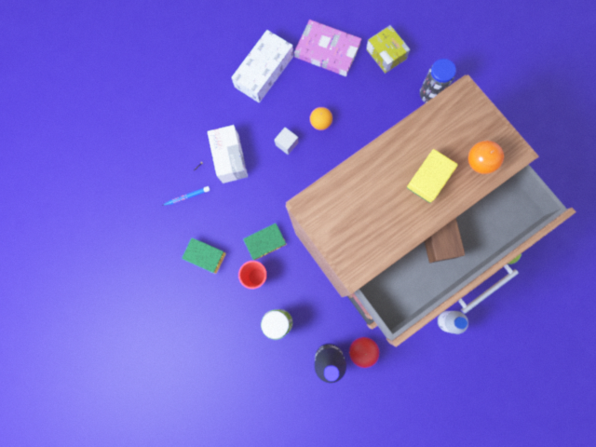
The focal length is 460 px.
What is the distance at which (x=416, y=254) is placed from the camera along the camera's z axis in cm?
100.7

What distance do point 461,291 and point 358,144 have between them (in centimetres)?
61.0

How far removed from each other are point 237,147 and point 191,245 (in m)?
0.304

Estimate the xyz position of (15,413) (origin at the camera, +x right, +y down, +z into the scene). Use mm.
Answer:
(-785, 529, 1286)

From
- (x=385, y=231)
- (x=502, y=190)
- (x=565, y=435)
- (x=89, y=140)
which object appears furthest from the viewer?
(x=89, y=140)

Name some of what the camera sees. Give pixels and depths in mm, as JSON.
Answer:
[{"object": "block", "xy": [286, 141], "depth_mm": 1335}, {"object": "sponge", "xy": [264, 241], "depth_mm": 1310}, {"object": "cup", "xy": [252, 275], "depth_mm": 1317}]

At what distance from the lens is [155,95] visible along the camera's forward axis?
4.691 ft

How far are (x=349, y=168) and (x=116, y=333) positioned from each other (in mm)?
833

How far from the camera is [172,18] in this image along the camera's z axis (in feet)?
4.831

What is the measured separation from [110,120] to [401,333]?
107.6cm

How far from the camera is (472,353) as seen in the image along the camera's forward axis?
125.7 cm

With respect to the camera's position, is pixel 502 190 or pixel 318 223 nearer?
pixel 318 223

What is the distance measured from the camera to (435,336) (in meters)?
1.269

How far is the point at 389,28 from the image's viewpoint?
1.370m

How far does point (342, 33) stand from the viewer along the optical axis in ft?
4.617

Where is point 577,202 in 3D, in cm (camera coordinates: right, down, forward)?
(79.3, -5.9, 131.3)

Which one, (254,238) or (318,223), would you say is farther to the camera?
(254,238)

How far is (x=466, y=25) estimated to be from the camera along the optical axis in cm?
142.1
